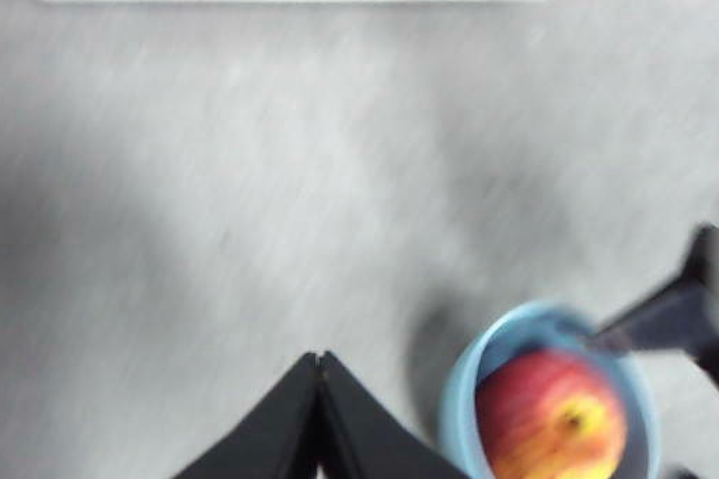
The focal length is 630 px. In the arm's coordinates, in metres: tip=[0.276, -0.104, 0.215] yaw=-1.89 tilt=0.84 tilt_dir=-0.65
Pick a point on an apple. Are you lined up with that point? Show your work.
Apple: pixel (551, 415)
Going straight down, the gripper lands at: (168, 477)
Offset right in the picture ≈ 0.179 m
Offset up in the picture ≈ 0.030 m
Picture right, in the arm's axes = (cos(yaw), sin(yaw)) = (cos(-1.89), sin(-1.89)) = (-0.314, -0.949)
Picture up, in the arm's axes = (-sin(yaw), cos(yaw)) = (0.949, -0.314)
Move = offset right × picture right + offset up × picture up = 0.179 × (-0.314, -0.949) + 0.030 × (0.949, -0.314) = (-0.028, -0.179) m
Target = tip + move = (0.276, -0.104) + (-0.028, -0.179) = (0.248, -0.283) m
Length of the move = √((-0.028)² + (-0.179)²) = 0.181 m
Lined up (within 0.02 m)? 0.181 ≥ 0.02, so no
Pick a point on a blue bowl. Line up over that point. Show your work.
Blue bowl: pixel (536, 327)
Going straight down, the gripper lands at: (168, 477)
Offset right in the picture ≈ 0.186 m
Offset up in the picture ≈ 0.079 m
Picture right, in the arm's axes = (cos(yaw), sin(yaw)) = (cos(-1.89), sin(-1.89)) = (-0.314, -0.949)
Picture up, in the arm's axes = (-sin(yaw), cos(yaw)) = (0.949, -0.314)
Move = offset right × picture right + offset up × picture up = 0.186 × (-0.314, -0.949) + 0.079 × (0.949, -0.314) = (0.017, -0.201) m
Target = tip + move = (0.276, -0.104) + (0.017, -0.201) = (0.293, -0.305) m
Length of the move = √(0.017² + (-0.201)²) = 0.202 m
Already lined up (within 0.02 m)? 0.202 ≥ 0.02, so no
